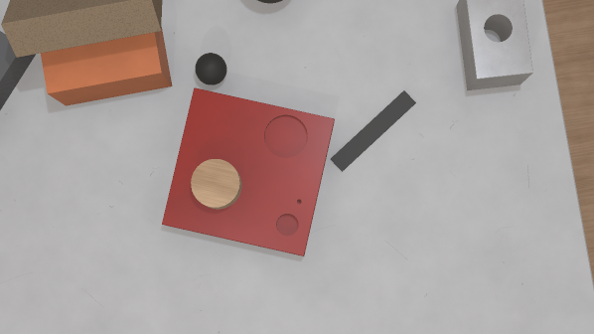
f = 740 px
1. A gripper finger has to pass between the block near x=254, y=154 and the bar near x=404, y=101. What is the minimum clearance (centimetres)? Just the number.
0.5
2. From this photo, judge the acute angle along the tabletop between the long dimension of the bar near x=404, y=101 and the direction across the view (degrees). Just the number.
43
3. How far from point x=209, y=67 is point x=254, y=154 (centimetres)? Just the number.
10.8
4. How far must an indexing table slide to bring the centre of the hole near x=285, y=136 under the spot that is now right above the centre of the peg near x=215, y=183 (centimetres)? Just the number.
9.2
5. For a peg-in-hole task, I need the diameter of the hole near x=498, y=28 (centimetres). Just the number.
3.1
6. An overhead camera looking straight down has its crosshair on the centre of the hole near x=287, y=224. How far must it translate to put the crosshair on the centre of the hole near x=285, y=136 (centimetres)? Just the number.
9.8
